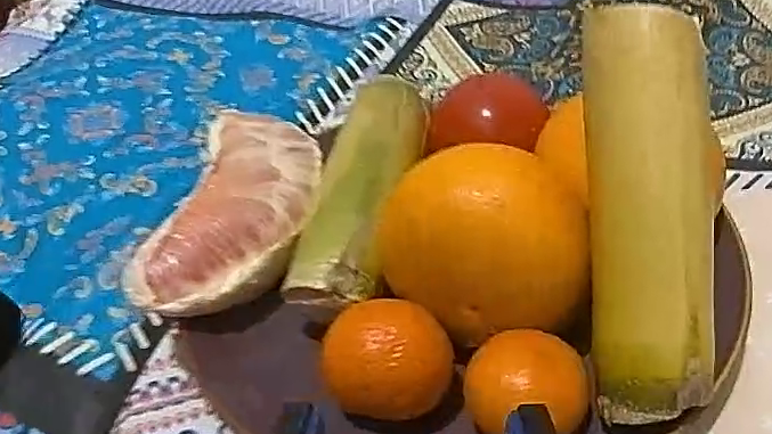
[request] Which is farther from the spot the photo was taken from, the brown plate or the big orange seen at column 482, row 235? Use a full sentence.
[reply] Of the two, the brown plate and the big orange seen at column 482, row 235, the farther is the brown plate.
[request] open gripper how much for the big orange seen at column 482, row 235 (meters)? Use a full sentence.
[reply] Side to side, the width of the big orange seen at column 482, row 235 is about 0.059 m.
